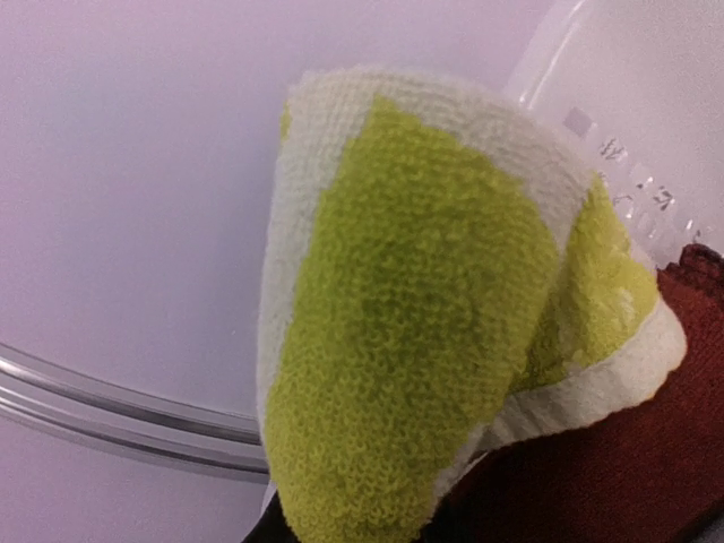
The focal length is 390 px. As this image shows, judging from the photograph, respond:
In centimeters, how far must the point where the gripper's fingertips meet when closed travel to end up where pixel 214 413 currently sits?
15.9

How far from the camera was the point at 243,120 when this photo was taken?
14.4cm

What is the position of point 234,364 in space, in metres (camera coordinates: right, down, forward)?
(-0.069, 0.055, 0.202)

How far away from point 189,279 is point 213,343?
4.0cm

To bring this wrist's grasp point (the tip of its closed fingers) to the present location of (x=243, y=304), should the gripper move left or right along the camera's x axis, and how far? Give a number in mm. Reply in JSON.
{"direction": "left", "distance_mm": 58}

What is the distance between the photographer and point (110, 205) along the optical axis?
146 mm

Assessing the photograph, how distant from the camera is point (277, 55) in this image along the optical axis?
0.441 feet

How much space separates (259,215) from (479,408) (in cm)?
13.3

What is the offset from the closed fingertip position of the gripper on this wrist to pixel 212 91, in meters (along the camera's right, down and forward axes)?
(-0.059, -0.121, 0.042)

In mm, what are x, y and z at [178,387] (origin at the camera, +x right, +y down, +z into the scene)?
(-106, 72, 203)

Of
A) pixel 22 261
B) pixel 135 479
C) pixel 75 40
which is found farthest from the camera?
pixel 135 479

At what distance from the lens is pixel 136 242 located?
0.516ft

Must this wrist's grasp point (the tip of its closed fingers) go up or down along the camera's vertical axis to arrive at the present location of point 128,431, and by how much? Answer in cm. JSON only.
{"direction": "down", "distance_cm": 4.8}

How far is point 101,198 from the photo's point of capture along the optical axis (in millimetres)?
143

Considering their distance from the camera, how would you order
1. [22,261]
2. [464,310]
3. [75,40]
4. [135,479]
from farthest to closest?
[135,479], [22,261], [75,40], [464,310]

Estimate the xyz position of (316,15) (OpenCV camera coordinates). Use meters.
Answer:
(-0.017, -0.099, 0.129)

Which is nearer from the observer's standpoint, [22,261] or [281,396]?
[281,396]

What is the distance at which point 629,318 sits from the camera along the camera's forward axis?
73 mm

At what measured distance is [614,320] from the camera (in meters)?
0.07

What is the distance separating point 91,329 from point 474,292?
0.20 m

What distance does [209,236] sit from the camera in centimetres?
16.5

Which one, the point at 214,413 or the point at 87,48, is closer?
the point at 87,48

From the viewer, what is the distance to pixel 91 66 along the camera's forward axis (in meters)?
0.12

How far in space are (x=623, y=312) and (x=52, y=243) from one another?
8.69 inches

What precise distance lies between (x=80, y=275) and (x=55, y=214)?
1.32 inches

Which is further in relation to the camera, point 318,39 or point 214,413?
point 214,413

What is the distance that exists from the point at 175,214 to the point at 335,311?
128mm
